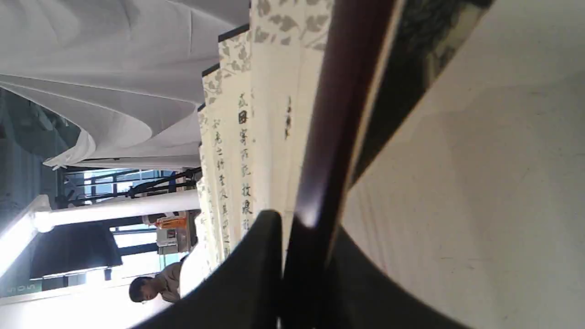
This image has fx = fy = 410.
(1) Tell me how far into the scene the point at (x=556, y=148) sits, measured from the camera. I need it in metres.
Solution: It's roughly 0.179 metres from the lens.
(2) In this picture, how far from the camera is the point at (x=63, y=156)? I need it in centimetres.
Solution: 301.6 centimetres or so.
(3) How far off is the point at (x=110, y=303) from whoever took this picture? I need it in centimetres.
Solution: The camera is 371.8 centimetres from the point at (x=110, y=303).
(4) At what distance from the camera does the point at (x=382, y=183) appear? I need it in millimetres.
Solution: Approximately 318 millimetres.
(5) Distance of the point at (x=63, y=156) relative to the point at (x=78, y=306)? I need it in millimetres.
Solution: Estimated: 1506 millimetres.
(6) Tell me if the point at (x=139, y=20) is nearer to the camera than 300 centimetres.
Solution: Yes.
